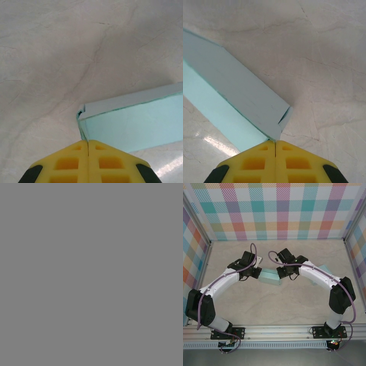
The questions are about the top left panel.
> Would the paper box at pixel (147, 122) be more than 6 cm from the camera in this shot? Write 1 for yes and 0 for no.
1
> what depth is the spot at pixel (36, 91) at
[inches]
9.0 in, roughly.
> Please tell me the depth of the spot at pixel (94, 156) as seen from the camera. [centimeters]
Around 6.9 cm.
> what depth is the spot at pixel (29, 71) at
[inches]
I'd say 9.2 in.
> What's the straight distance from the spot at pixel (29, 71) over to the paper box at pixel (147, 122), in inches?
Somewhere around 7.4 in.
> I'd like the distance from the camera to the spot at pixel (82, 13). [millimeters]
The spot at pixel (82, 13) sits about 251 mm away.
